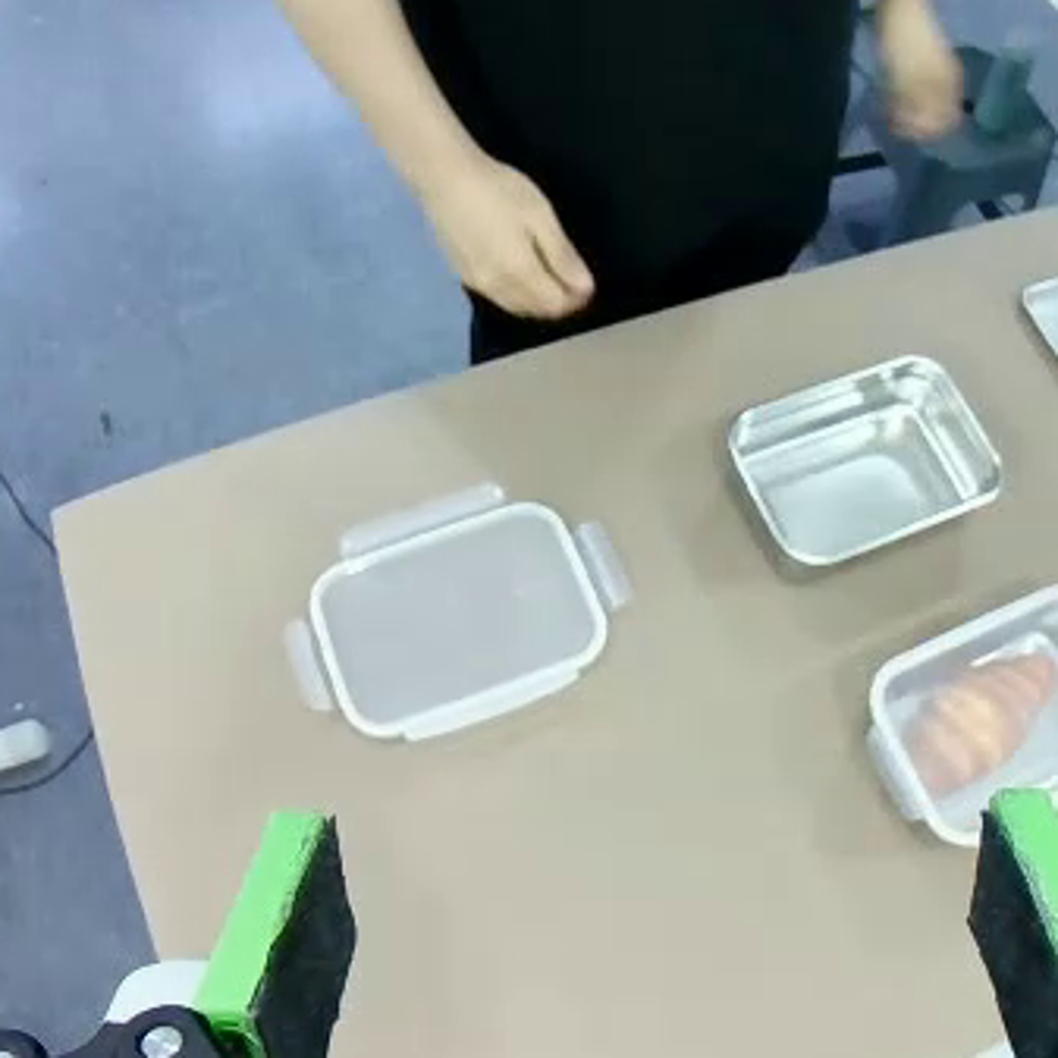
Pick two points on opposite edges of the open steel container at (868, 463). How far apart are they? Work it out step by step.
Physical span ≈ 12.6 cm
Edge pixels: (836, 382), (896, 540)
Apparent span = √((896 - 836)² + (540 - 382)²) = 169 px
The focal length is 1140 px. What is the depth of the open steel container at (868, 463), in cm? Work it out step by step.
Depth = focal length · physical span / apparent span = 1140 · 12.6 / 169 = 85.0 cm
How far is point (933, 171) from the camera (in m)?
1.671
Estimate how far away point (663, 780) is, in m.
0.734
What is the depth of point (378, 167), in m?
2.084
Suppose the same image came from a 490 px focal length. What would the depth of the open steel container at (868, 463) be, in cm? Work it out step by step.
Depth = focal length · physical span / apparent span = 490 · 12.6 / 169 = 36.5 cm
